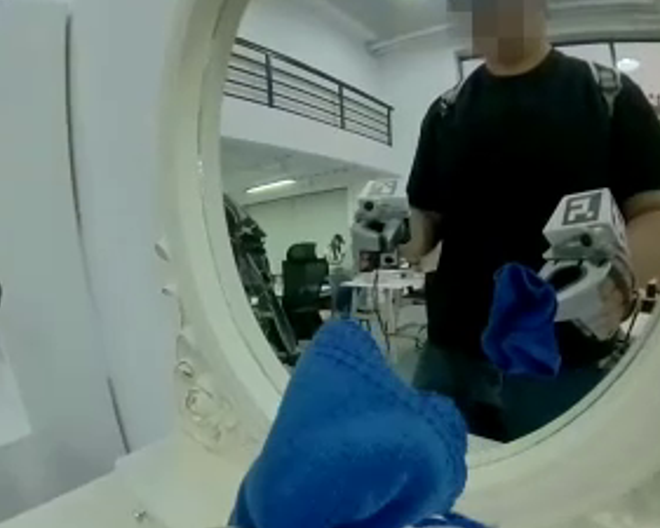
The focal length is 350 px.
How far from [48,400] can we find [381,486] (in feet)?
3.32

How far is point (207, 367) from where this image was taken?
43.2 cm

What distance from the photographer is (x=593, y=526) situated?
0.546 ft

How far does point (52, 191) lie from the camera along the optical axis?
0.78 meters

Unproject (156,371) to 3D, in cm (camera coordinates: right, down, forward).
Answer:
(-35.2, 20.7, 63.9)

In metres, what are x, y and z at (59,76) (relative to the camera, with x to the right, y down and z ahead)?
(-0.688, -0.553, 0.791)

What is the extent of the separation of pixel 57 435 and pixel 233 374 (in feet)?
2.52

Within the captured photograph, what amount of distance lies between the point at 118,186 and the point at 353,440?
727 mm

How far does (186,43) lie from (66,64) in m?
0.75

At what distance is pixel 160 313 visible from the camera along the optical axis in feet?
1.93

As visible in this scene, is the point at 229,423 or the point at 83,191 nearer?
the point at 229,423

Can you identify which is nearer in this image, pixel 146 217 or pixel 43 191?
pixel 146 217

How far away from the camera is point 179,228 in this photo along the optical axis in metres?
0.41

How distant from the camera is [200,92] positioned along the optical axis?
16.25 inches

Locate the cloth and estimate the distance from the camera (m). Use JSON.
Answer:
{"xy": [351, 447], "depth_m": 0.089}

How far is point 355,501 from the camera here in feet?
0.28

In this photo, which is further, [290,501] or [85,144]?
[85,144]

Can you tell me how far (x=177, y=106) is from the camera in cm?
40.3
